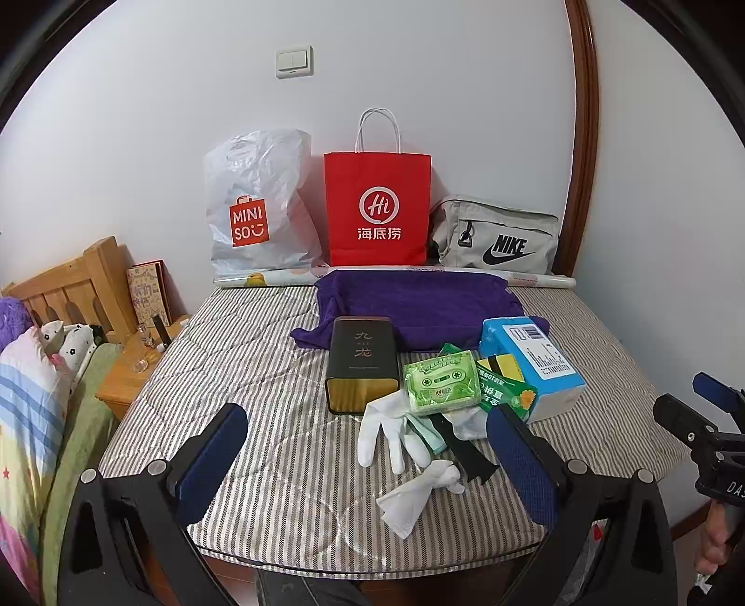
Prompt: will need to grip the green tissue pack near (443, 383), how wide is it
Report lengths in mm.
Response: 72 mm

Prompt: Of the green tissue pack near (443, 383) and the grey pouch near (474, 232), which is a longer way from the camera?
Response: The grey pouch

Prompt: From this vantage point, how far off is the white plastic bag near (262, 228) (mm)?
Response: 526 mm

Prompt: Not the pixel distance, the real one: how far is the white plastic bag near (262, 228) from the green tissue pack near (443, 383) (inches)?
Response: 18.0 in

